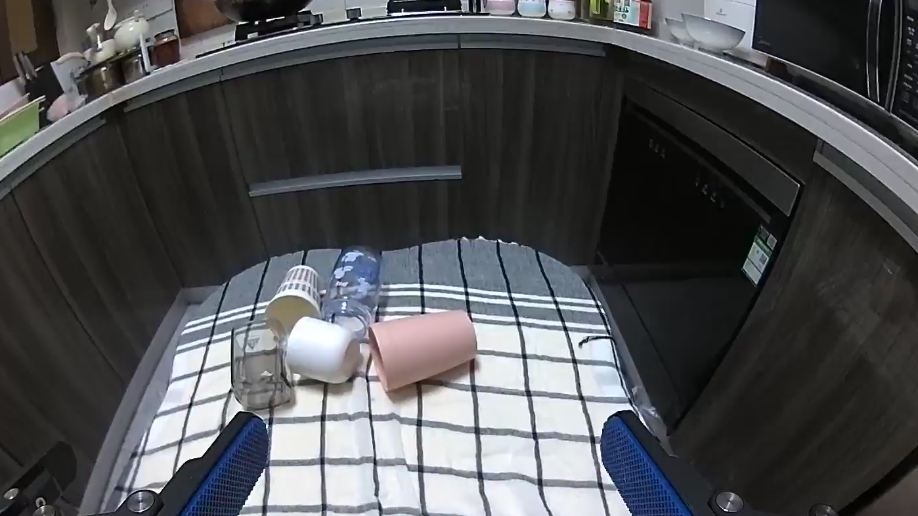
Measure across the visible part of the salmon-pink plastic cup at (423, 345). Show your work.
Real span ≈ 6.6 cm
Endpoints: (416, 316), (431, 376)
Apparent span = √((431 − 416)² + (376 − 316)²) = 62 px
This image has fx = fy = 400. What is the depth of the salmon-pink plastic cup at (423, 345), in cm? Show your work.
Distance from the camera = focal length × real span ÷ apparent span = 400 × 6.6 ÷ 62 = 42.6 cm
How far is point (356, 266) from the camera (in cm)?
50.4
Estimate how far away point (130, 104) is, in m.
0.803
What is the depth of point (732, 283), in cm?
53.3
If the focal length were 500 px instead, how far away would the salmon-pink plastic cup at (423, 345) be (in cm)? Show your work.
Distance from the camera = focal length × real span ÷ apparent span = 500 × 6.6 ÷ 62 = 53.2 cm
